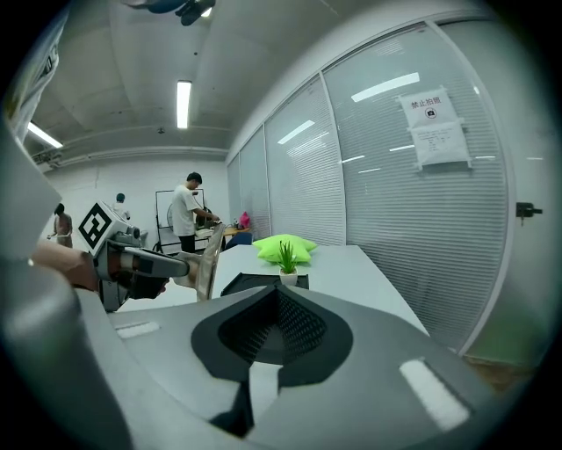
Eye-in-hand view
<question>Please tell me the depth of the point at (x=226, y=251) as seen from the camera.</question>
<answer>95.6 cm.</answer>
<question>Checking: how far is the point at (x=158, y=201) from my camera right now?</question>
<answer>245.6 cm.</answer>
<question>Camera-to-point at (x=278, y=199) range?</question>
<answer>160.7 cm.</answer>
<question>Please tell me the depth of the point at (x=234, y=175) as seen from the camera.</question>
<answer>293.0 cm.</answer>
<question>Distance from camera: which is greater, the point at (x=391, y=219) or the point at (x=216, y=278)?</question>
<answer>The point at (x=391, y=219).</answer>
